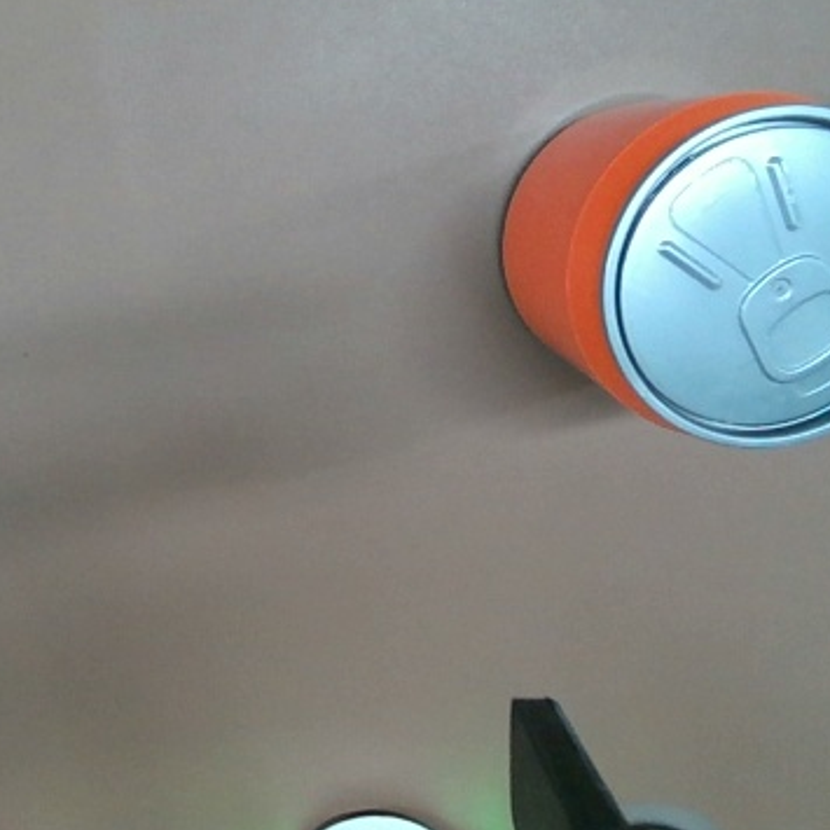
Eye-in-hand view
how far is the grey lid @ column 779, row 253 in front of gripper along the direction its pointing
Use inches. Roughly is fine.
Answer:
11 inches ahead.
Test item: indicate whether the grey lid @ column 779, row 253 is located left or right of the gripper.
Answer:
Right for the grey lid @ column 779, row 253.
